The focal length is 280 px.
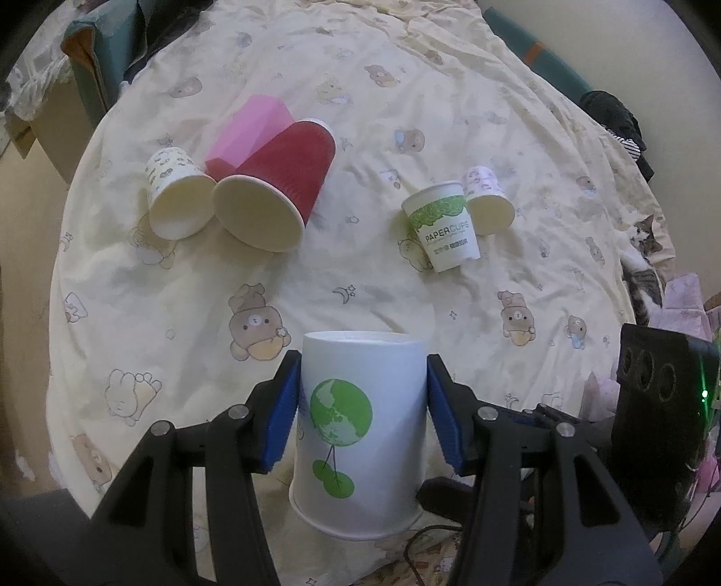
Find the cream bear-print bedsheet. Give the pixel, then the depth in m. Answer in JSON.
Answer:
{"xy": [342, 280], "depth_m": 0.261}

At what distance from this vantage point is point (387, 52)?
0.433 metres

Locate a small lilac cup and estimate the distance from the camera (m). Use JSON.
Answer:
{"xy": [487, 201], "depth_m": 0.288}

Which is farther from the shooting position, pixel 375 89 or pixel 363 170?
pixel 375 89

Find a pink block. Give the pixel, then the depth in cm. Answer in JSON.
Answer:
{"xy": [249, 131], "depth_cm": 22.4}

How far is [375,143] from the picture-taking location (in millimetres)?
329

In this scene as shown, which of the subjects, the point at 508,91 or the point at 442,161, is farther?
the point at 508,91

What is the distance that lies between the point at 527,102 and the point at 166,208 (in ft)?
2.589

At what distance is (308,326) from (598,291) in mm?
492

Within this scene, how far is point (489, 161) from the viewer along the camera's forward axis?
37.6 cm

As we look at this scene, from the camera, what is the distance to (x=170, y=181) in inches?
6.57

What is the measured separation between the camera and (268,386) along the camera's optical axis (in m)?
0.090

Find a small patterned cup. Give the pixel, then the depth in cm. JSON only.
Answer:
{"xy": [177, 201], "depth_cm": 18.6}

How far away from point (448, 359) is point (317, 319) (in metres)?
0.132

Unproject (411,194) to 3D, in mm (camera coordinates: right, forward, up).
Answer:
(59, 320, 116)

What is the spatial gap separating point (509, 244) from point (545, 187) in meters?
0.199

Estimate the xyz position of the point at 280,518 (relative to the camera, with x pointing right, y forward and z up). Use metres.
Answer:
(-0.062, 0.152, -0.176)

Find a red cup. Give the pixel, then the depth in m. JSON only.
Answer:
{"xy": [274, 199], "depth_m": 0.184}

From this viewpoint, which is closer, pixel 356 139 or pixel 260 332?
pixel 260 332

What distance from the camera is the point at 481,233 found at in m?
0.333

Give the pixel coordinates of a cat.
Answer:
(645, 253)

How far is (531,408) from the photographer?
0.847ft

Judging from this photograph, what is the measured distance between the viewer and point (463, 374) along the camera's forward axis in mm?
256
